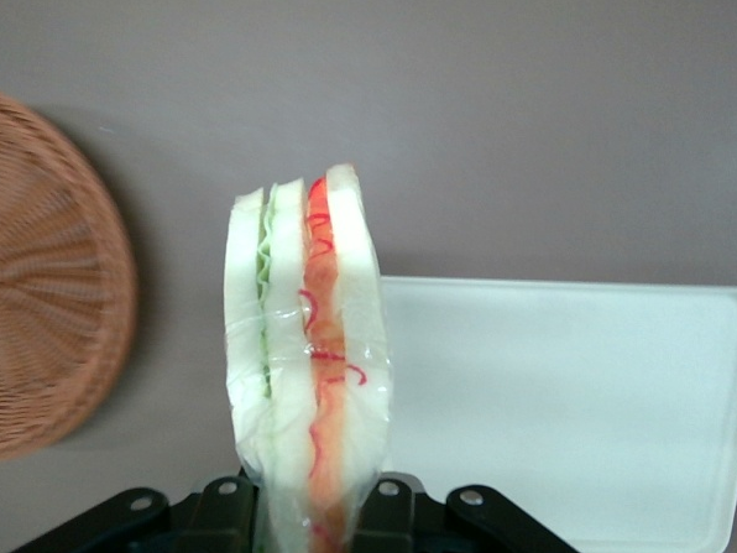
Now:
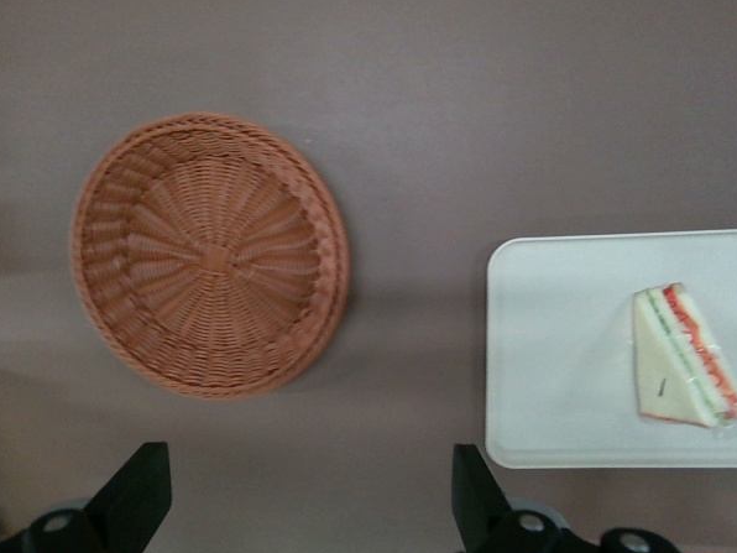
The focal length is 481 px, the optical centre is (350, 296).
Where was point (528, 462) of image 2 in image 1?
hidden
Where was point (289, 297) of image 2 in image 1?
[73, 330]
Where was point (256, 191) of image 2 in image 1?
[27, 188]
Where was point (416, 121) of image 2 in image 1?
[244, 117]
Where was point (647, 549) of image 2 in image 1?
on the gripper
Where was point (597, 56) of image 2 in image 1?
[469, 58]
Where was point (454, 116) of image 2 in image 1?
[292, 115]
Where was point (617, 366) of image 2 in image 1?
[483, 438]
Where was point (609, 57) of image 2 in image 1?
[483, 61]
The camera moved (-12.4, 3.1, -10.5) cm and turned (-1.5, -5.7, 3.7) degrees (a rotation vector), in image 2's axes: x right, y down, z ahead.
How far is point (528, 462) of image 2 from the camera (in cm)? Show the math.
In image 1: hidden, so can't triangulate
Depth by eye: about 55.5 cm
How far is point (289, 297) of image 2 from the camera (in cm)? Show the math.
In image 1: (73, 330)
Lens distortion: small
With the camera's turn undone = (73, 330) rotated by (1.5, 5.7, -3.7) degrees = (136, 331)
Shift in x = 136 - 289 = -153 px
Pixels from centre = 136 - 350 = -214 px
Depth = (focal length * move right - pixels from centre * move ahead) / shift = (481 * (-12.4) - (-214) * (-10.5)) / (-153) = (-5964.4 - 2247) / (-153) = -8211.4 / (-153) = 53.7 cm
